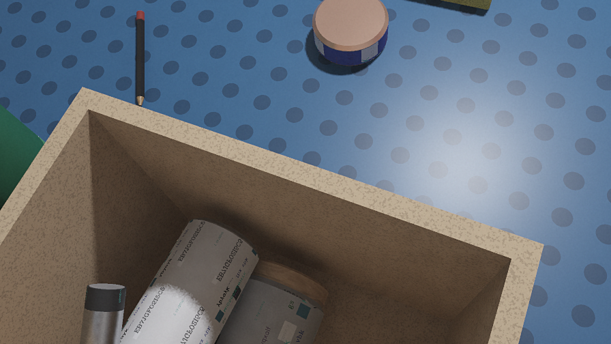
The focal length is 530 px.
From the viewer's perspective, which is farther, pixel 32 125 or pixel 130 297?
pixel 32 125

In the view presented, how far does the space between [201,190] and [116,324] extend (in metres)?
0.12

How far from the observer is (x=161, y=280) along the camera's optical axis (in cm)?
39.9

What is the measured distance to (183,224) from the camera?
53.6cm

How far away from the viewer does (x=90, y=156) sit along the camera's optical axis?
36.4 centimetres

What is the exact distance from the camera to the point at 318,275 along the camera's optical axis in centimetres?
50.6

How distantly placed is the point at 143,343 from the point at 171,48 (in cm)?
38.3

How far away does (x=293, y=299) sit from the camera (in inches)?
16.76

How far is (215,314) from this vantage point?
39.7 centimetres

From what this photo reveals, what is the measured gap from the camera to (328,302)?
495mm

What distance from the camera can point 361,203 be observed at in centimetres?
30.1

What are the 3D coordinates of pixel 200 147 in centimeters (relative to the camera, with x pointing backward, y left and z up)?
(-32.6, 6.5, 1.5)

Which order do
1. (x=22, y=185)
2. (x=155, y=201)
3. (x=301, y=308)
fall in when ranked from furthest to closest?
(x=155, y=201)
(x=301, y=308)
(x=22, y=185)

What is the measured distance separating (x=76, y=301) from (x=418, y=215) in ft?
0.89

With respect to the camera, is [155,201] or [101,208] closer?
[101,208]

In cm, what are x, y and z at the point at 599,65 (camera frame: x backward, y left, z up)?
(-57.2, -31.6, 11.5)

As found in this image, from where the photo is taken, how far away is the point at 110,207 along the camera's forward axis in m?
0.41

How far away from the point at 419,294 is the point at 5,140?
0.33 metres

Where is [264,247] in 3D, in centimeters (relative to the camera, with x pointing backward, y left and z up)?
(-51.4, 3.9, -7.3)

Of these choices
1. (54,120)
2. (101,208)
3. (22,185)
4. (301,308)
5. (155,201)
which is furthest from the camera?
(54,120)

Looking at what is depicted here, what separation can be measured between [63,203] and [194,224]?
4.07 inches

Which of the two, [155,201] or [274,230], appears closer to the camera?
[274,230]

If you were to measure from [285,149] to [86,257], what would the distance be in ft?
0.79
